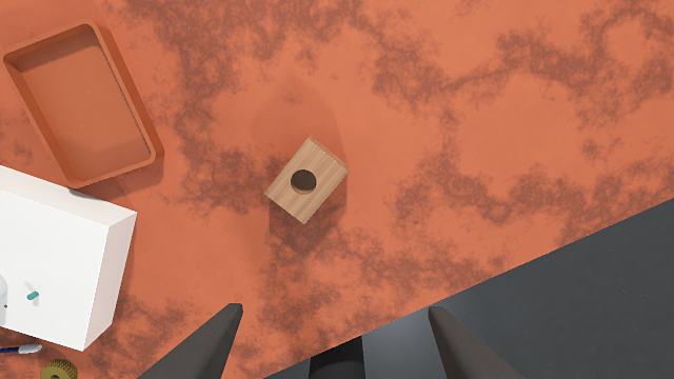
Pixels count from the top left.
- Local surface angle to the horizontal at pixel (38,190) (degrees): 90°
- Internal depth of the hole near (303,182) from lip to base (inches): 0.8 inches
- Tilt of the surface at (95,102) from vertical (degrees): 90°
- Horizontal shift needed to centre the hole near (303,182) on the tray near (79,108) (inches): 9.7 inches
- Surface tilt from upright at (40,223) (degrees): 90°
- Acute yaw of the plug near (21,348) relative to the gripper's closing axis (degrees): 7°
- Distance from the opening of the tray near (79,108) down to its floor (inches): 0.5 inches
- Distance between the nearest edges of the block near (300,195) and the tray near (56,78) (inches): 4.9 inches
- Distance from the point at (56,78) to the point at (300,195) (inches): 11.4 inches
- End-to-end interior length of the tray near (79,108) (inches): 5.6 inches
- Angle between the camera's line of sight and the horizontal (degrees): 76°
